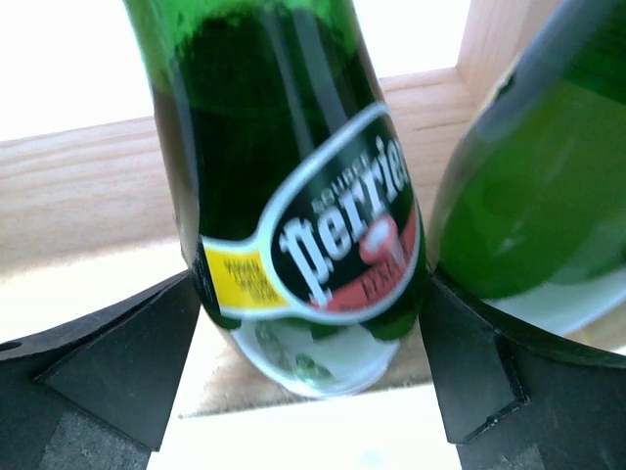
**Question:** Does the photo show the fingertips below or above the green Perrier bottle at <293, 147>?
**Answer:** below

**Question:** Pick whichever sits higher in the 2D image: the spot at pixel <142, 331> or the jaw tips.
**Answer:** the jaw tips

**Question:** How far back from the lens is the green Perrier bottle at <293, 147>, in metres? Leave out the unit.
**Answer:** 0.084

